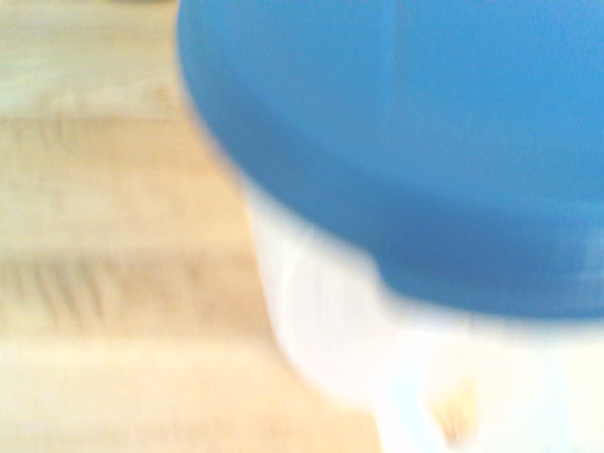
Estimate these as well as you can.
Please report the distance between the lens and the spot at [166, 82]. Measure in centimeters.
From where the picture was taken, the spot at [166, 82] is about 36.6 cm away.
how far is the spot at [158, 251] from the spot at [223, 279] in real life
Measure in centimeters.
A straight line from the spot at [223, 279] to the spot at [158, 251] would be 4.0 cm long.
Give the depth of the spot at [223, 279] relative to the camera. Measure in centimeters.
Along the camera's viewing axis, the spot at [223, 279] is 30.7 cm out.
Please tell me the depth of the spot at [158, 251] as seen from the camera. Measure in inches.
The distance from the camera to the spot at [158, 251] is 12.3 in.
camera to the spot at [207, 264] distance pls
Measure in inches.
The spot at [207, 264] appears at a camera distance of 12.2 in.
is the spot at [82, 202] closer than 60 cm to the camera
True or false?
True.
